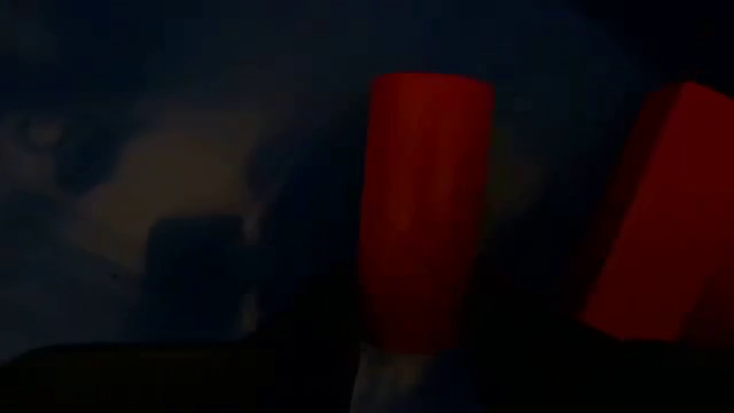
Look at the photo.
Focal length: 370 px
**Question:** If you removed whichever of the red block at pixel [671, 247] or the red cylinder at pixel [431, 108] is further left in the image, which would remain?
A: the red cylinder
B: the red block
**Answer:** B

**Question:** In a NumPy image array indexed as img[row, col] with row 0 at the top, is the row index of the red cylinder at pixel [431, 108] smaller than that of the red block at pixel [671, 247]?
A: yes
B: no
**Answer:** A

**Question:** Does hugging the right side of the frame give more or less clearance from the red block at pixel [671, 247] than hugging the left side?
A: more
B: less
**Answer:** B

